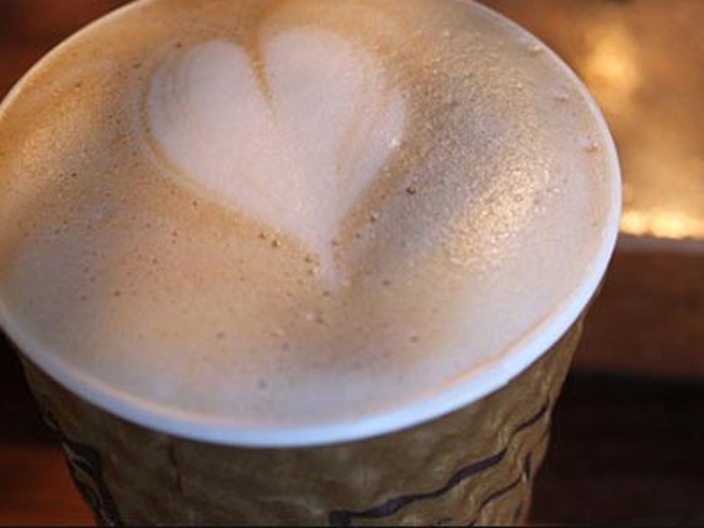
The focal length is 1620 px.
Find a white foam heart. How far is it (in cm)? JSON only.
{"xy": [280, 128], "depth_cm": 23.7}
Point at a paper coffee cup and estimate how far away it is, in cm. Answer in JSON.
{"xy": [406, 251], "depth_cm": 22.4}
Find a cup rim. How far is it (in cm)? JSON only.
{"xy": [303, 431], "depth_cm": 20.6}
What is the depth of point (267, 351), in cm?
21.3
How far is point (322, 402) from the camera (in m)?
0.208
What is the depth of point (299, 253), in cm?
22.5
